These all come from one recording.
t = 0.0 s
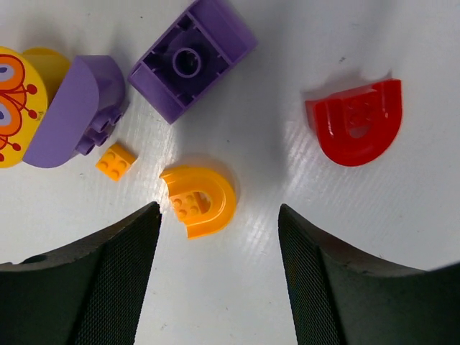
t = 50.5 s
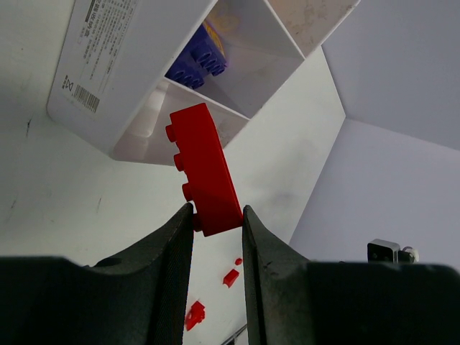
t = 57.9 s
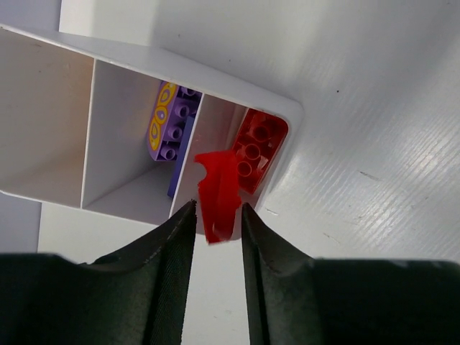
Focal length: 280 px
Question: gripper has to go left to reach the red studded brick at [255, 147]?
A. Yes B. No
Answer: B

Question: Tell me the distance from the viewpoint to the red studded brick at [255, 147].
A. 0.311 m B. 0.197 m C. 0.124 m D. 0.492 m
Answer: B

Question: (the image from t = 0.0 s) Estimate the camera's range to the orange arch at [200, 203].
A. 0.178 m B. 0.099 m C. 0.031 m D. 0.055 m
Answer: A

